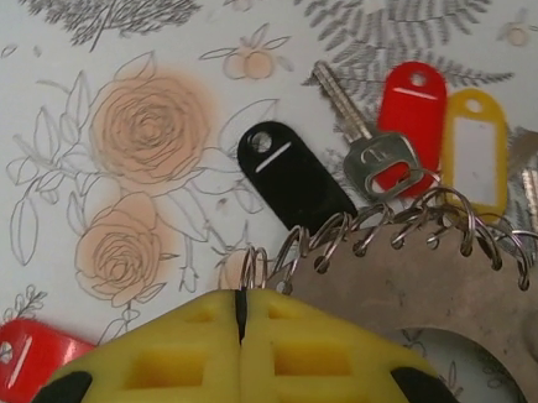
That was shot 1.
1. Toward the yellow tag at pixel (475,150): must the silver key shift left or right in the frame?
Right
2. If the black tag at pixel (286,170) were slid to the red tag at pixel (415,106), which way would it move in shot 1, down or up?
Up
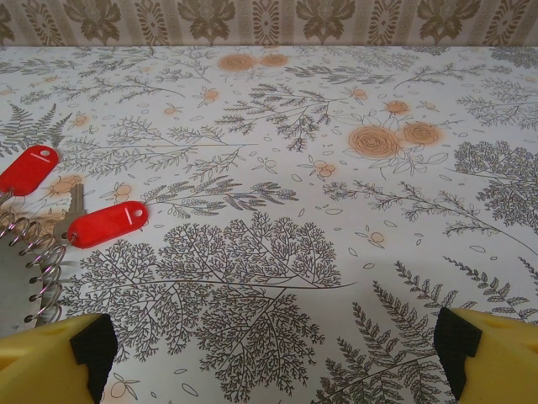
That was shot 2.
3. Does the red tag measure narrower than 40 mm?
Yep
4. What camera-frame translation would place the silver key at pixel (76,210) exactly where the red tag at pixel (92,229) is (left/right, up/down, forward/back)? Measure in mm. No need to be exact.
21 mm right / 11 mm down / 18 mm back
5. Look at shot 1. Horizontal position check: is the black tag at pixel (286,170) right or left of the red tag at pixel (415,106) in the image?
Left
